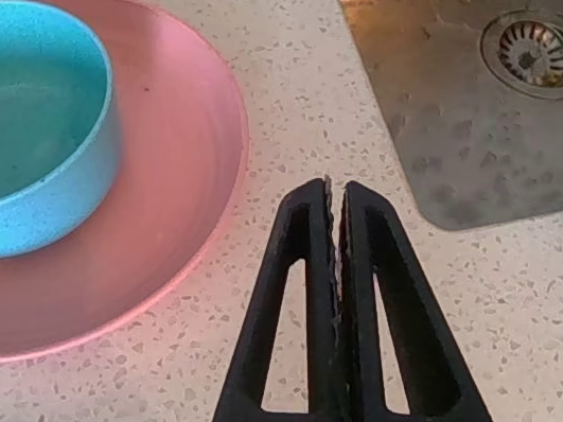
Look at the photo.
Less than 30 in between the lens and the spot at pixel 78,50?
Yep
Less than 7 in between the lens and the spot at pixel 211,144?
Nope
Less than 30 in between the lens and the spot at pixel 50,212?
Yep
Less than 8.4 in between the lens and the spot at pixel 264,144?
Nope
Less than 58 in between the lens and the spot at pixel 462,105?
Yep
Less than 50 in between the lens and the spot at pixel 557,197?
Yep
